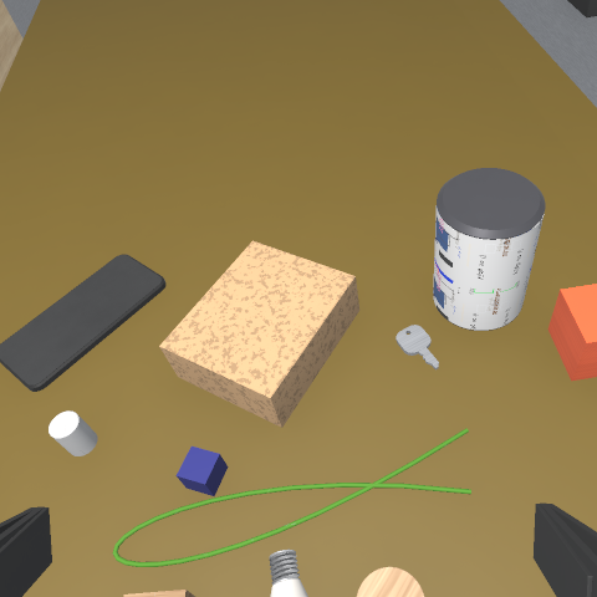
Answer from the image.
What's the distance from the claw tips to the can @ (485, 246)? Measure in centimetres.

Around 28.0 cm to the can @ (485, 246).

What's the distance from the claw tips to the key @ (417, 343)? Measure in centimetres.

Around 32.2 cm to the key @ (417, 343).

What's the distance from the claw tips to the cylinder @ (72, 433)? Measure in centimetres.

Around 32.1 cm to the cylinder @ (72, 433).

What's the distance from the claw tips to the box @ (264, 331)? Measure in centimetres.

Around 29.0 cm to the box @ (264, 331).

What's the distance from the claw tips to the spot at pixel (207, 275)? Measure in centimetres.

Around 41.4 cm to the spot at pixel (207, 275).

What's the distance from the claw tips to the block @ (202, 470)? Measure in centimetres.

Around 26.5 cm to the block @ (202, 470).

